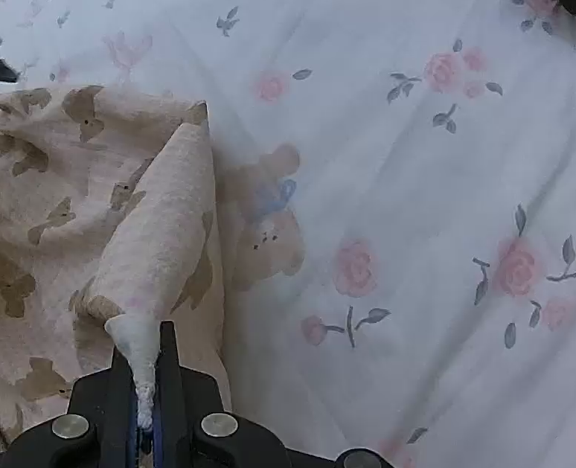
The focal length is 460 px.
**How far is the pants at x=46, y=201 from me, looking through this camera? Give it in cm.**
28.4

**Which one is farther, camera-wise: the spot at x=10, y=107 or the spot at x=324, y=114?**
spot at x=10, y=107

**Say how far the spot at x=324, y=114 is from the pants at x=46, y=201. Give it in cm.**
19.7

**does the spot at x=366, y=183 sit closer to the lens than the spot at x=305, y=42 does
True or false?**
True

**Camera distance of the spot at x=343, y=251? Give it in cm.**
20.3

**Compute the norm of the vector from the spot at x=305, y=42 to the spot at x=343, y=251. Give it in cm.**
12.0

